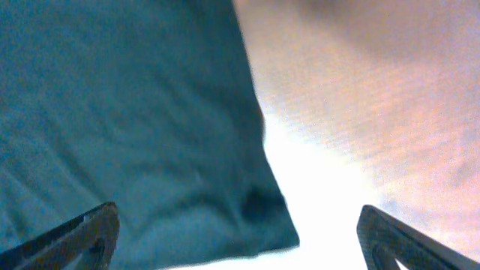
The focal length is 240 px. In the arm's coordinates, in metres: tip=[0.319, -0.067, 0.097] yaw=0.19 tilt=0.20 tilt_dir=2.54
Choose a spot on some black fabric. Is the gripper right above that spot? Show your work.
Black fabric: at (130, 123)
Going straight down, the gripper lands at: (257, 138)
Gap right in the image ≈ -0.111 m
Gap up in the image ≈ 0.008 m
Image right, in the arm's axes = (cos(yaw), sin(yaw)) = (cos(0.19), sin(0.19)) = (0.982, 0.189)
Image up, in the arm's axes = (-sin(yaw), cos(yaw)) = (-0.189, 0.982)
Move = gap right * image right + gap up * image up = -0.111 * (0.982, 0.189) + 0.008 * (-0.189, 0.982) = (-0.111, -0.013) m
Target = tip + move = (0.319, -0.067) + (-0.111, -0.013) = (0.208, -0.080) m
Distance to move = sqrt((-0.111)^2 + (-0.013)^2) = 0.112 m
Lined up (within 0.02 m)? 0.112 >= 0.02, so no
